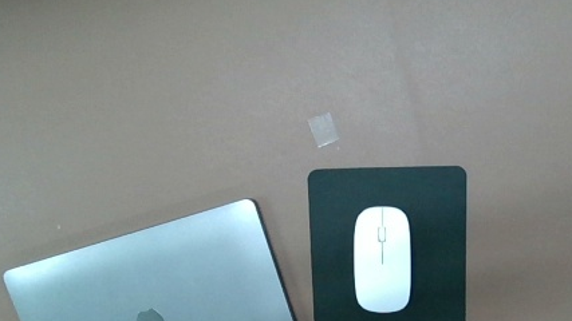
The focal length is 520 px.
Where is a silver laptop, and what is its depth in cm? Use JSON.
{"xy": [166, 318], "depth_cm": 56.6}
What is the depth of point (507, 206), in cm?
52.9
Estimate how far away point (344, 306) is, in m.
0.560
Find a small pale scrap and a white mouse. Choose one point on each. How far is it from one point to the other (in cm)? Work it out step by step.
Small pale scrap: pixel (323, 129), depth ≈ 52.7 cm
White mouse: pixel (381, 242), depth ≈ 54.0 cm
Gap in the image plane ≈ 13.0 cm
Depth gap = 54.0 − 52.7 = 1.3 cm
Straight-line distance = √(gap in the image plane² + depth gap²) = √(13.0² + 1.3²) = 13.1 cm
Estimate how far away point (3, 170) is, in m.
0.562
